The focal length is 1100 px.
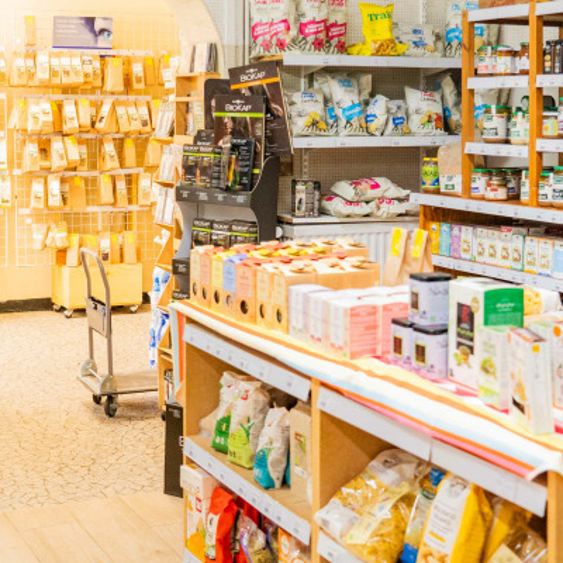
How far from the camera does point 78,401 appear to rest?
718 centimetres

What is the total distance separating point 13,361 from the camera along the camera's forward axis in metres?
8.39

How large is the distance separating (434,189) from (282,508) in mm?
2910

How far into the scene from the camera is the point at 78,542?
482 centimetres

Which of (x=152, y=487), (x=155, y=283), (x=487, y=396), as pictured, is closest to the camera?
(x=487, y=396)

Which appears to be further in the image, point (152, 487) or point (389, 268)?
point (152, 487)

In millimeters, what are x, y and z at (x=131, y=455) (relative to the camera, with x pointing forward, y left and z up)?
(6055, 819, -950)

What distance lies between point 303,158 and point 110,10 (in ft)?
17.1

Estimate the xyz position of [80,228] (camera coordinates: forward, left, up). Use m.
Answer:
(10.39, 1.89, 0.50)

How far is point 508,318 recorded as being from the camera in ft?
7.75

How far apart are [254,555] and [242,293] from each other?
817 millimetres

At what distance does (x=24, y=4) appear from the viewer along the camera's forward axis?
1010 cm

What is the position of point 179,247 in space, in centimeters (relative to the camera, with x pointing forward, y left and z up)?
(592, 55, 19)

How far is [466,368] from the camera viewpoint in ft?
8.06

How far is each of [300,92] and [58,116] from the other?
190 inches

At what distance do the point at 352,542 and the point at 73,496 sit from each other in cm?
309

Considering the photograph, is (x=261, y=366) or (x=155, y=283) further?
(x=155, y=283)

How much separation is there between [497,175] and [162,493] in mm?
2235

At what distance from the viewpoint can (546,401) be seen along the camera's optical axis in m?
2.14

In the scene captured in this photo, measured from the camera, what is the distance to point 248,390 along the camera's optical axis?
335cm

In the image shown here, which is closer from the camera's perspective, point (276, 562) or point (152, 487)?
point (276, 562)

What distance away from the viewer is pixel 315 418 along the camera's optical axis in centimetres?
278

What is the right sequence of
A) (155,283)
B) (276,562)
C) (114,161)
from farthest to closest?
1. (114,161)
2. (155,283)
3. (276,562)
